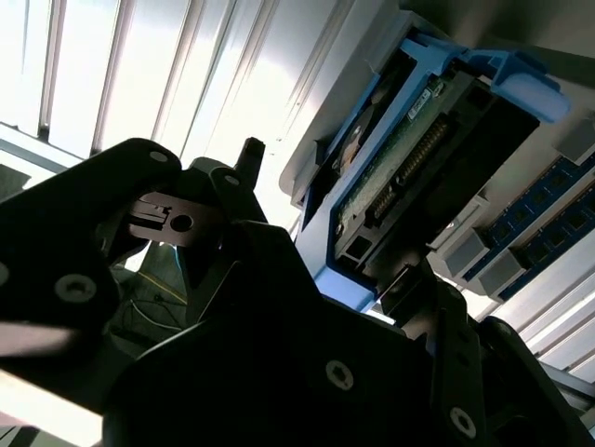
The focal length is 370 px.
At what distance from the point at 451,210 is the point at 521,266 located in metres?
0.202

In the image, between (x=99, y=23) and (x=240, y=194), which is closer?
(x=240, y=194)

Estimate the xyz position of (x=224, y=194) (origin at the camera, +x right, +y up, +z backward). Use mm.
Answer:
(-21, 8, -110)

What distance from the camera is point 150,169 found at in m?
0.095

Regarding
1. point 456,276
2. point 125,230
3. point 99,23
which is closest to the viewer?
point 125,230

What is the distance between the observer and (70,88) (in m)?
0.255

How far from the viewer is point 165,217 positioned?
0.352ft

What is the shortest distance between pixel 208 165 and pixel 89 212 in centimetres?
5.5

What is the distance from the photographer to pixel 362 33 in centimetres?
22.4

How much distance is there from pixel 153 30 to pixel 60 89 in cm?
8.4

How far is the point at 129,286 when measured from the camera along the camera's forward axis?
148.4cm

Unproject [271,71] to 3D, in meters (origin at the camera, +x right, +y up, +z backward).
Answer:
(-0.017, 0.099, -0.242)

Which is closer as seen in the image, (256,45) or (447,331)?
(447,331)

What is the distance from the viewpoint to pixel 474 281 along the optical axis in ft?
1.011

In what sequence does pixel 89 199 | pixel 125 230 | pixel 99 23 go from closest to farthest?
pixel 89 199, pixel 125 230, pixel 99 23

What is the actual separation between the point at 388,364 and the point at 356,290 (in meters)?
0.050

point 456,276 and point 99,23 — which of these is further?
point 456,276

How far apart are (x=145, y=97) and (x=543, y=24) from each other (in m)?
0.254

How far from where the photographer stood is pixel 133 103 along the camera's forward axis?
25.8cm

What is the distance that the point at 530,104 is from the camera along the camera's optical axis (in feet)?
0.289

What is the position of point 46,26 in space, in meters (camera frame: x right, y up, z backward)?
(-0.162, 0.126, -0.235)

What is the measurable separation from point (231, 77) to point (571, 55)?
0.610 feet

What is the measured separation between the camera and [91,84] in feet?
0.829
